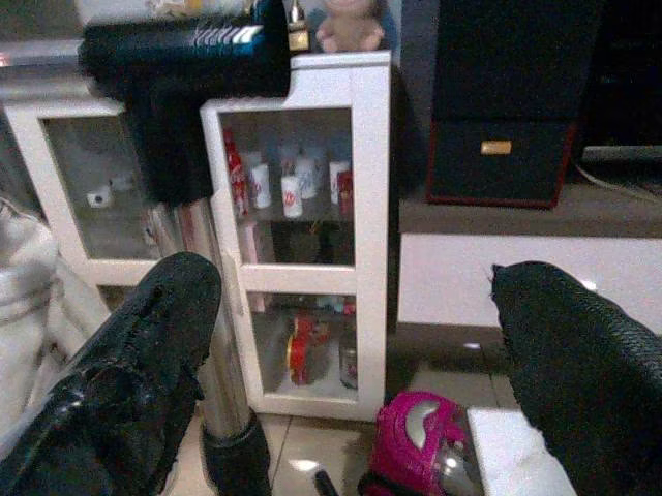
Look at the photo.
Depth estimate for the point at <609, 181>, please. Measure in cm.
83.7 cm
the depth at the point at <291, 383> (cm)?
101.2 cm
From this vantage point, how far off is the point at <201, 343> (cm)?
8.5 cm
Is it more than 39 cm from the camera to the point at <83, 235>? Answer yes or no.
yes
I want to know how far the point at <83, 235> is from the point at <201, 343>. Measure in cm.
92.6 cm
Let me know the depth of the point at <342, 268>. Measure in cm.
82.1 cm
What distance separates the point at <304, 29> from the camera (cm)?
88.5 cm
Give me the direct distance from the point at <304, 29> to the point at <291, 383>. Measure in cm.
81.4 cm
